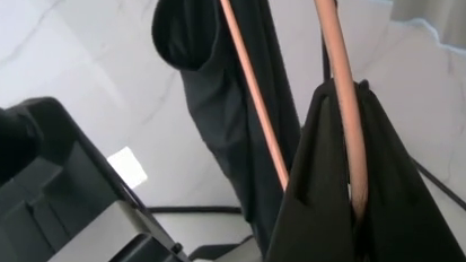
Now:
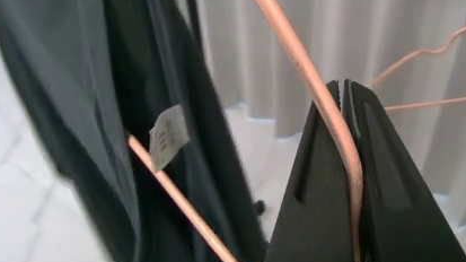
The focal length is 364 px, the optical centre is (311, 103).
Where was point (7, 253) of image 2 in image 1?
[152, 86]
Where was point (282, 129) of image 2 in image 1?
[399, 11]
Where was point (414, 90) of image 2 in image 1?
out of view
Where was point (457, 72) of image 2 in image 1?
out of view
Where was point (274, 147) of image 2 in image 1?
[387, 29]
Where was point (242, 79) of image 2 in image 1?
out of view
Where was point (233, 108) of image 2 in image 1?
out of view
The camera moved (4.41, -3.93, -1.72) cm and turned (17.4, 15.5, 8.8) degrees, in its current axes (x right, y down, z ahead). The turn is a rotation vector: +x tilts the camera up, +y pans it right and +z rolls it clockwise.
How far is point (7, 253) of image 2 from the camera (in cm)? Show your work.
Match in image 1: (152, 86)
Lens distortion: too large to triangulate
Estimated depth ~ 117.4 cm
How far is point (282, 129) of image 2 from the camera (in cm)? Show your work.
Match in image 1: (399, 11)
Lens distortion: small
Corrected for the turn = (399, 11) rotated by (-17.4, -15.5, -8.8) degrees = (291, 120)
Disparity in x = 291 - 282 = 9 px, too small to triangulate
Estimated depth ~ 165.4 cm
